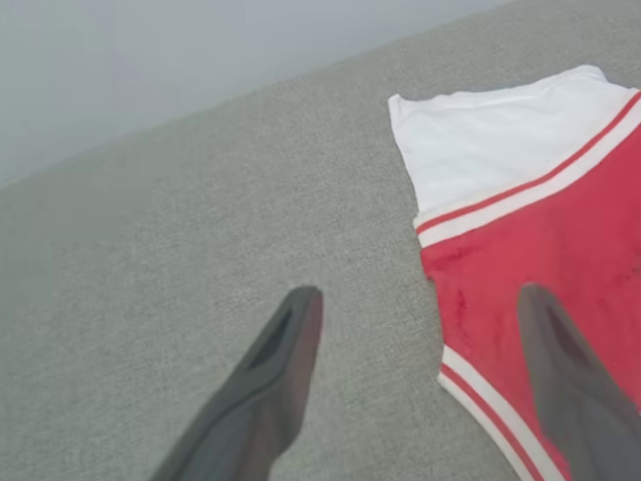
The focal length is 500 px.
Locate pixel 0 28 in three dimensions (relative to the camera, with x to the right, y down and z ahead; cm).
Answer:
(-28.9, -19.4, 53.0)

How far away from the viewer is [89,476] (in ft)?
0.82

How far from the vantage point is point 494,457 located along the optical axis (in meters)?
0.19

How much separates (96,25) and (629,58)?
1.593ft

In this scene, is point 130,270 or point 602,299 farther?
point 130,270

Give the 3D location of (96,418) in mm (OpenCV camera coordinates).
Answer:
(-108, 88, 268)

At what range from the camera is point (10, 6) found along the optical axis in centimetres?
51.8

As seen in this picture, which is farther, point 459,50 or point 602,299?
point 459,50

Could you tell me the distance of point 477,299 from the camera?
0.741 ft

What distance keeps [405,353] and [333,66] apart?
0.26 metres

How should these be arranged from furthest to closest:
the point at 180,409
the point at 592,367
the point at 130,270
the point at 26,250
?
the point at 26,250 → the point at 130,270 → the point at 180,409 → the point at 592,367

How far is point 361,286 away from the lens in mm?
260

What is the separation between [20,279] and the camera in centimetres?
35.9

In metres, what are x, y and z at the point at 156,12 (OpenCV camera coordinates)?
(-0.155, -0.223, 0.540)

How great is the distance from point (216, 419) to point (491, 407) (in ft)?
0.50

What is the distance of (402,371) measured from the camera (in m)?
0.22

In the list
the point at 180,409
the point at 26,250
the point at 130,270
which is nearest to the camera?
the point at 180,409

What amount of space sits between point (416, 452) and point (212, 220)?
19.4cm

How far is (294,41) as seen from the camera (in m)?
0.58

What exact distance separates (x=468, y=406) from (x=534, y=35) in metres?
0.29

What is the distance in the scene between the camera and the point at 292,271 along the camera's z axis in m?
0.28

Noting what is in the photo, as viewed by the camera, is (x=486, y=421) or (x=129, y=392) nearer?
(x=486, y=421)

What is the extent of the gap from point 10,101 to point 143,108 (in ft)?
0.40
